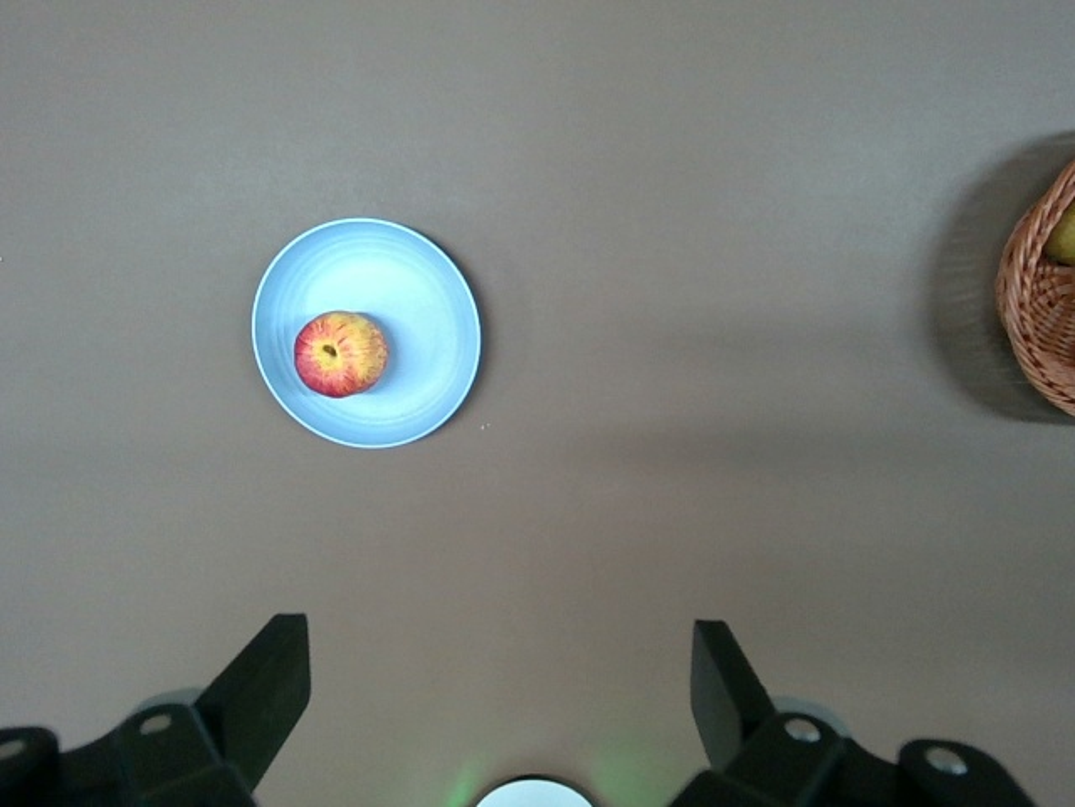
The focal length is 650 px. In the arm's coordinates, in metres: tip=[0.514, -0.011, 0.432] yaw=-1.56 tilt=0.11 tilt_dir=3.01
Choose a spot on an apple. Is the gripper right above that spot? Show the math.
Apple: pixel (341, 348)
Going straight down, the gripper lands at: (538, 386)
Error right in the image ≈ -0.156 m
Error up in the image ≈ 0.045 m
Image right, in the arm's axes = (cos(yaw), sin(yaw)) = (cos(-1.56), sin(-1.56)) = (0.011, -1.000)
Image up, in the arm's axes = (-sin(yaw), cos(yaw)) = (1.000, 0.011)
Move = error right · image right + error up · image up = -0.156 · (0.011, -1.000) + 0.045 · (1.000, 0.011) = (0.043, 0.156) m
Target = tip + move = (0.514, -0.011) + (0.043, 0.156) = (0.557, 0.145) m
Length of the move = √(0.043² + 0.156²) = 0.162 m
Lined up (within 0.02 m)? 0.162 ≥ 0.02, so no
